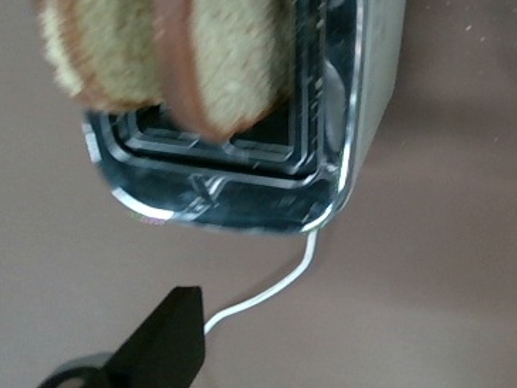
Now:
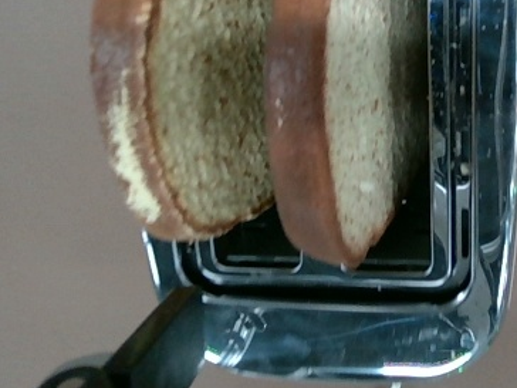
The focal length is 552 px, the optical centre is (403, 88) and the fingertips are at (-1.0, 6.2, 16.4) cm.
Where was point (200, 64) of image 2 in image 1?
out of view
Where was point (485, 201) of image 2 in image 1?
[331, 107]
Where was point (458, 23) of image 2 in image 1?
out of view
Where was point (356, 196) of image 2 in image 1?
[223, 92]
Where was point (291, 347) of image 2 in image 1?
[189, 200]
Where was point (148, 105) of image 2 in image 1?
[71, 11]
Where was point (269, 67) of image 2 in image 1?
out of view
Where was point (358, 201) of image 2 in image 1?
[225, 96]
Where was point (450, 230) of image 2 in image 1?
[307, 127]
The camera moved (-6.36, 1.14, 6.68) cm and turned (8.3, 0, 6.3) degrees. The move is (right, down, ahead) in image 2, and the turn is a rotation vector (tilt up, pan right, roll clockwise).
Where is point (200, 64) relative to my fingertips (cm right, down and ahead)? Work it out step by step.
Same point in image 1: out of view, so can't triangulate
Estimated depth: about 17.9 cm
Right of the camera = (x - centre x) * depth / focal length = (200 - 403) * 17.9 / 552 = -6.6 cm
Down from the camera = (y - centre y) * depth / focal length = (64 - 88) * 17.9 / 552 = -0.8 cm
From the fingertips = (right, down, depth) - fingertips = (-6.6, -0.8, 17.9) - (-1.0, 6.2, 16.4) = (-5.6, -7.0, 1.5) cm
Between the fingers? no
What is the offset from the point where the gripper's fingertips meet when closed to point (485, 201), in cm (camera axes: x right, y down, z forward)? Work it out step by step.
Same point in image 1: (331, 107)
Lens distortion: small
With the camera's turn undone = (331, 107) rotated by (-8.3, 0, -6.3) degrees = (337, 196)
Disparity in x = 337 - 485 = -148 px
Pixels from centre = 337 - 403 = -66 px
Depth = (focal length * move right - pixels from centre * move ahead) / disparity = (552 * (-6.36) - (-66) * 6.68) / (-148) = (-3510.72 - (-440.88)) / (-148) = -3069.84 / (-148) = 20.7 cm
Right of the camera = (x - centre x) * depth / focal length = (485 - 403) * 20.7 / 552 = 3.1 cm
Down from the camera = (y - centre y) * depth / focal length = (201 - 88) * 20.7 / 552 = 4.2 cm
From the fingertips = (right, down, depth) - fingertips = (3.1, 4.2, 20.7) - (-1.0, 6.2, 16.4) = (4.1, -2.0, 4.3) cm
Between the fingers? no
